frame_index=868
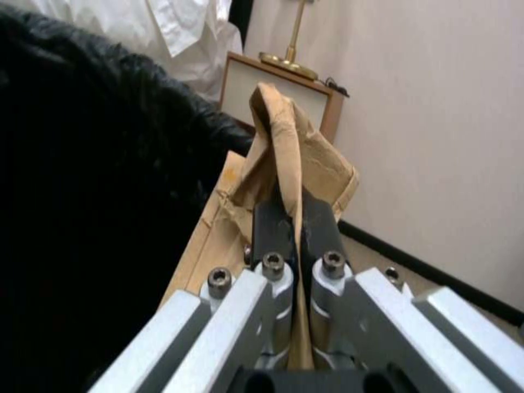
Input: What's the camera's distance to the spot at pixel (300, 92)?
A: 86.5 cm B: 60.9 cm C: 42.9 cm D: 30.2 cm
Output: A
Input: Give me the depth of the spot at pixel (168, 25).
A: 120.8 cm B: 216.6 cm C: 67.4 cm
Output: C
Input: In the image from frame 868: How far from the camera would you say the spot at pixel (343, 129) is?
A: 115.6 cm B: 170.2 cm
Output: A
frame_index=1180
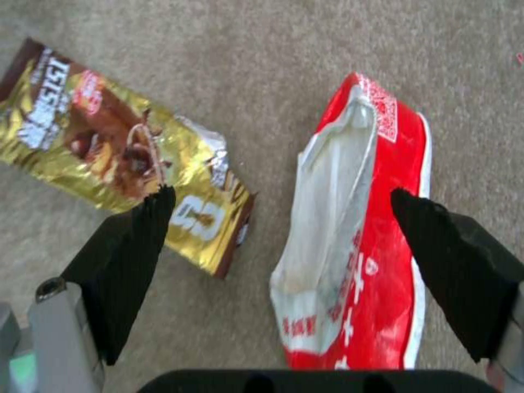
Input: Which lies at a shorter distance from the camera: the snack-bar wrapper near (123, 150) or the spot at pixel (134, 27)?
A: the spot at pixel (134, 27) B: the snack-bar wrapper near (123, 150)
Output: B
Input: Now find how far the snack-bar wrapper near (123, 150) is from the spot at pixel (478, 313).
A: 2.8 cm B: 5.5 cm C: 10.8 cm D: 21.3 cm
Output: D
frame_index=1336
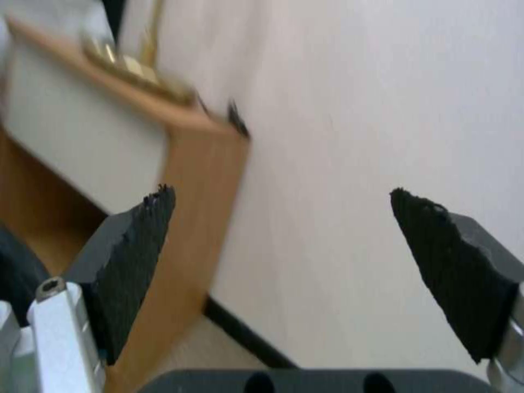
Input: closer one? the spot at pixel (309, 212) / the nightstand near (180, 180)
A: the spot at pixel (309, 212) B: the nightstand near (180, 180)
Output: B
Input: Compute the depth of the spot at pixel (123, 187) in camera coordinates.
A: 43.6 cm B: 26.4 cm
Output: A
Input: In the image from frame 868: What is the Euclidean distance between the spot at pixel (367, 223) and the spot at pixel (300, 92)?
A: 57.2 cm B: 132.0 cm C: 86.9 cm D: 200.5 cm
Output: A
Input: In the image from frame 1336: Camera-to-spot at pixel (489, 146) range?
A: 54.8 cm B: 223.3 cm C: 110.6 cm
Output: A
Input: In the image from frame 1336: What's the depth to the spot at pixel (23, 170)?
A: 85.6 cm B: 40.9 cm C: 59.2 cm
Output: C
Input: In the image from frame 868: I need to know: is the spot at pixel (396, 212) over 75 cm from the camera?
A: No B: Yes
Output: B
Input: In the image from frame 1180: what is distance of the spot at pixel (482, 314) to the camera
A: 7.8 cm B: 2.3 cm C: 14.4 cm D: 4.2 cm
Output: A
